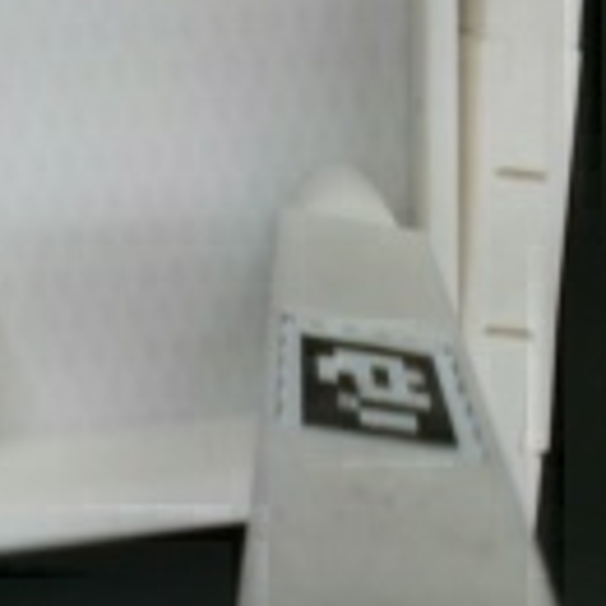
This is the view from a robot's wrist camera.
**Question:** Say whether point <150, 464> is located less than 38 centimeters from the camera that shot this. Reply YES or NO.
**Answer:** YES

**Question:** Estimate the distance from the camera to point <136, 108>. Report lengths in cm.
**Answer:** 18.0 centimeters

**Question:** what is distance of point <414, 131> to the camera
Report lengths in cm.
**Answer:** 17.2 centimeters

**Question:** How distant is point <196, 94> from point <219, 242>? Report lengths in cm.
**Answer:** 2.1 centimeters

**Question:** Kindly provide the distance between point <594, 464> and point <414, 131>. Report lengths in cm.
**Answer:** 7.5 centimeters

**Question:** What depth would a depth sensor at the camera report for point <594, 464>? Report lengths in cm.
**Answer:** 19.5 centimeters

**Question:** What's the z-distance of point <196, 94> from the camera? Report lengths in cm.
**Answer:** 18.0 centimeters

